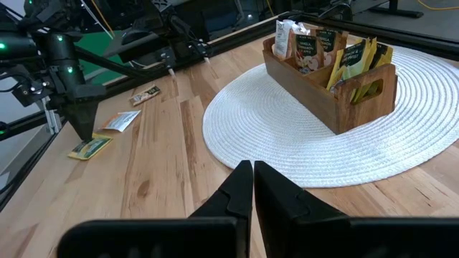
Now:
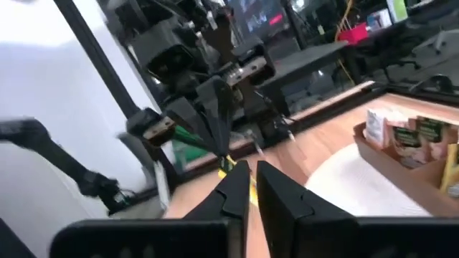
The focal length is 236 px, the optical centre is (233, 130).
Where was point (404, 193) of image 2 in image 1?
[298, 100]
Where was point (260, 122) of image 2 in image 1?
[175, 43]
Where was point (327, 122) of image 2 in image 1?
[243, 46]
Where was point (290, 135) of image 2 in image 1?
[206, 58]
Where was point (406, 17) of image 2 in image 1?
out of view
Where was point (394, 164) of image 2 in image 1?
[293, 71]
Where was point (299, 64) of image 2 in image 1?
out of view
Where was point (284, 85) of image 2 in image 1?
[204, 7]
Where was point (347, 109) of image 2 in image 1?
[263, 34]
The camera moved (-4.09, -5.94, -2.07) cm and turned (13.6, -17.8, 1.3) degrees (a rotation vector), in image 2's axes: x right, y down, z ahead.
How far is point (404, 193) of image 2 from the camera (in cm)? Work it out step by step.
Same point in image 1: (298, 100)
Lens distortion: small
Without the rotation = (298, 100) rotated by (-13.6, 17.8, -1.3) degrees = (387, 154)
Disparity in y = 154 − 193 = -39 px
Pixels from centre = 154 − 130 = 24 px
Depth = (focal length × move down − pixels from centre × move ahead) / disparity = (236 × (-5.94) − 24 × (-2.07)) / (-39) = (-1401.84 − (-49.68)) / (-39) = -1352.16 / (-39) = 34.7 cm
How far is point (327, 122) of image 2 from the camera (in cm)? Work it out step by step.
Same point in image 1: (243, 46)
Lens distortion: small
Without the rotation = (243, 46) rotated by (-13.6, 17.8, -1.3) degrees = (316, 101)
Disparity in y = 101 − 122 = -21 px
Pixels from centre = 101 − 130 = -29 px
Depth = (focal length × move down − pixels from centre × move ahead) / disparity = (236 × (-5.94) − (-29) × (-2.07)) / (-21) = (-1401.84 − 60.03) / (-21) = -1461.87 / (-21) = 69.6 cm
